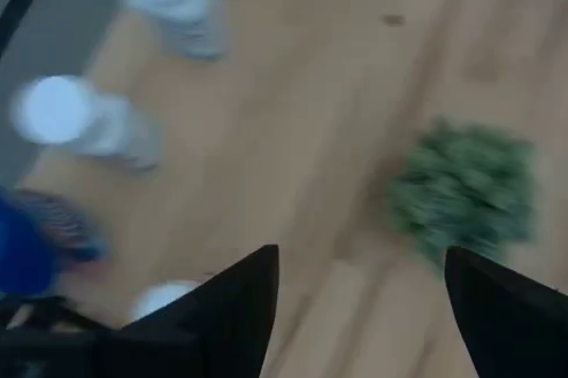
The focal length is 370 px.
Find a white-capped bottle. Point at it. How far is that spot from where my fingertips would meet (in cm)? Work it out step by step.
Where the fingertips would meet: at (369, 266), depth ≈ 11.0 cm
White-capped bottle: at (73, 117), depth ≈ 19.8 cm
Ahead = object depth − fingertip depth = 19.8 − 11.0 = 8.8 cm
Right of the fingertips ≈ -15.0 cm
Down from the fingertips ≈ -6.4 cm
Total distance = √(ahead² + right² + down²) = √(8.8² + (-15.0)² + (-6.4)²) = 18.5 cm
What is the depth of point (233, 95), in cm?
28.7
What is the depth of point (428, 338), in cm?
42.5
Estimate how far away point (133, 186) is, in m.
0.277
